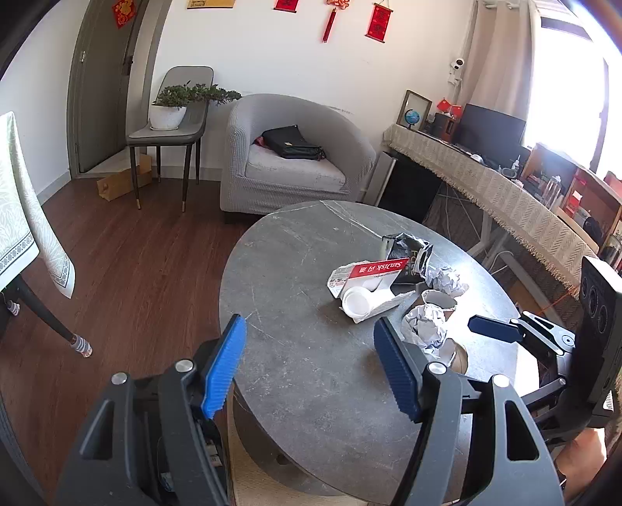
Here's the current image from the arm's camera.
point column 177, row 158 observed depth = 54.9 inches
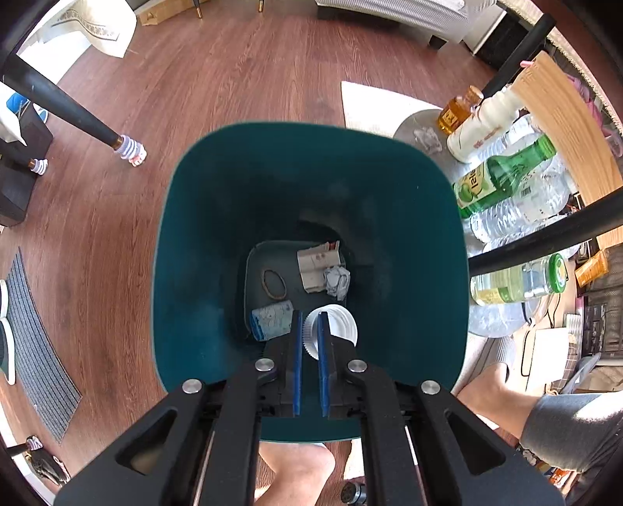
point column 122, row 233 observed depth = 15.5 inches
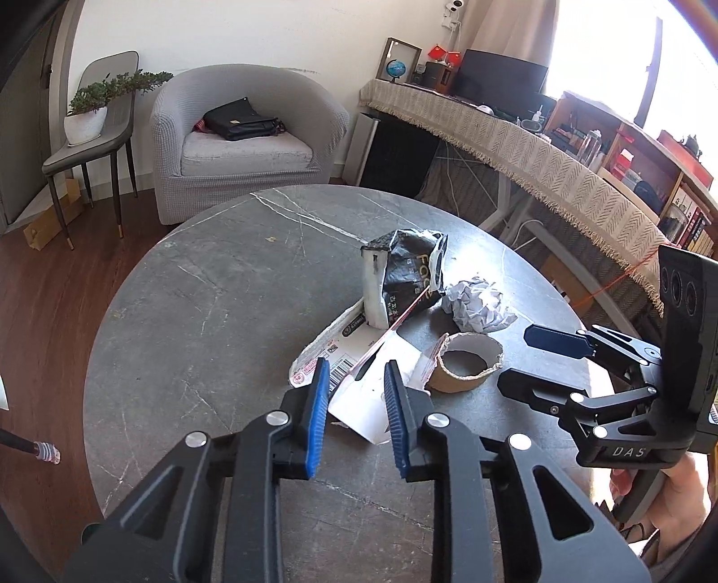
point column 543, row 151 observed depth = 24.2 inches
